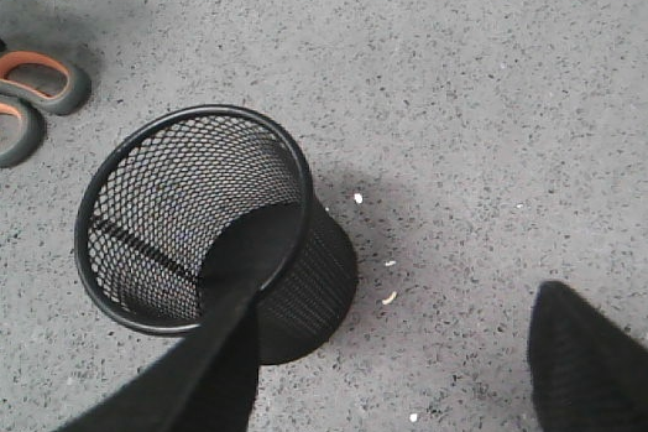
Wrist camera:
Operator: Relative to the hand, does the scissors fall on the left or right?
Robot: left
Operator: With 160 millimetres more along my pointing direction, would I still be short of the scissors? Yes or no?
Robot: yes
